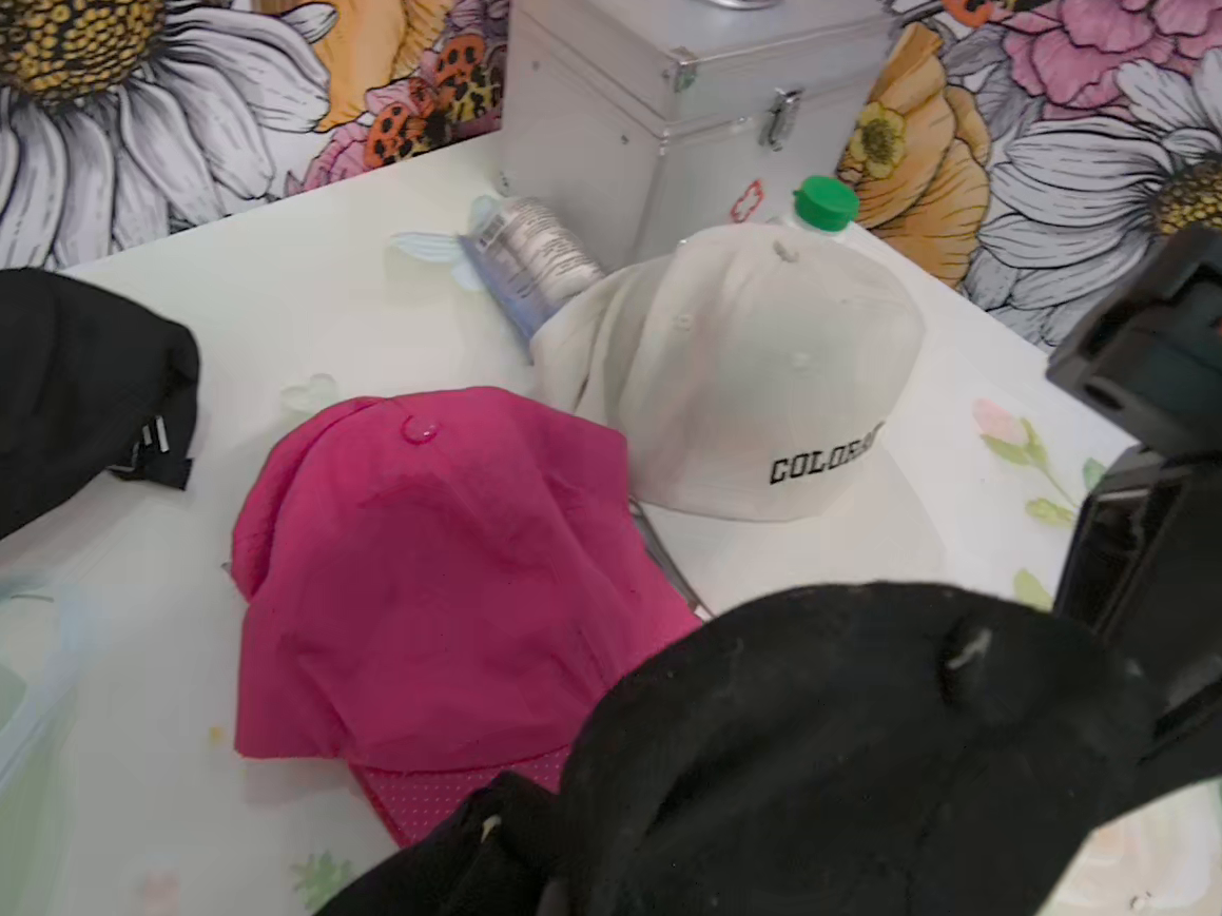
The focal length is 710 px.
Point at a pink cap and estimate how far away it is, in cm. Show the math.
Position in the image: (452, 587)
Edge pixels: (239, 675), (632, 524)
Size in pixels = sqrt((632 - 239)^2 + (675 - 524)^2) = 421 px
Physical size ≈ 17.7 cm
Distance from the camera = focal length * physical size / size in pixels = 710 * 17.7 / 421 = 29.9 cm
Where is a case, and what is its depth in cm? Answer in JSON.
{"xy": [692, 52], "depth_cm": 42.2}
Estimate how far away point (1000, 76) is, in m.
0.602
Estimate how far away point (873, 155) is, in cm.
70.3
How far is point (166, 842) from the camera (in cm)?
28.6
